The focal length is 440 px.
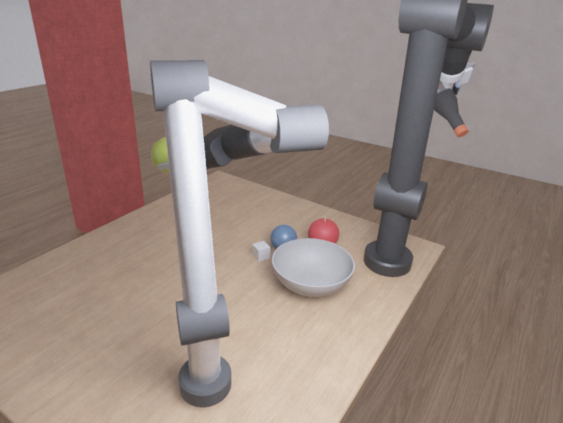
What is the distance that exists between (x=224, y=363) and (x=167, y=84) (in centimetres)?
44.5

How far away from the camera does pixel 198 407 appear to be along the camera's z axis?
678mm

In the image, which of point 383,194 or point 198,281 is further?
point 383,194

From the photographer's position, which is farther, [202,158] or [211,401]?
[211,401]

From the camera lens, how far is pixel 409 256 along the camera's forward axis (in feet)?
3.339

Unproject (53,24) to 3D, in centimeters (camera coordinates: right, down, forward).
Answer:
(-90.0, -73.9, 172.2)

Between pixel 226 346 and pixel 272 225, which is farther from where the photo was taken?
pixel 272 225

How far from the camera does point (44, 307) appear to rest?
860 millimetres

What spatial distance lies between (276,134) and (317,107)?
6.9 centimetres

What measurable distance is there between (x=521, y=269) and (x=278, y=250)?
1.674 metres

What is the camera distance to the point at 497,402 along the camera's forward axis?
4.782 ft

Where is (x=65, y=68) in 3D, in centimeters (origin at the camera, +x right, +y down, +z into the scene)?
(-90.2, -59.4, 181.5)

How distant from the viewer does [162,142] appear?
787 millimetres

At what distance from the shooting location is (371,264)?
1.009 metres

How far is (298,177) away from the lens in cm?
296.5

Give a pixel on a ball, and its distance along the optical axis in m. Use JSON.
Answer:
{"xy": [282, 235], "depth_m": 1.031}

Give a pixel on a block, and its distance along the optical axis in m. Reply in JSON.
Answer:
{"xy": [260, 251], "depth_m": 1.019}

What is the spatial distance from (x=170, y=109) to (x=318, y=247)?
0.552 metres

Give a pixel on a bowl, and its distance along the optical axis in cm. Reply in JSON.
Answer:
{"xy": [312, 266], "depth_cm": 100.9}

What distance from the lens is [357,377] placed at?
74.8 centimetres
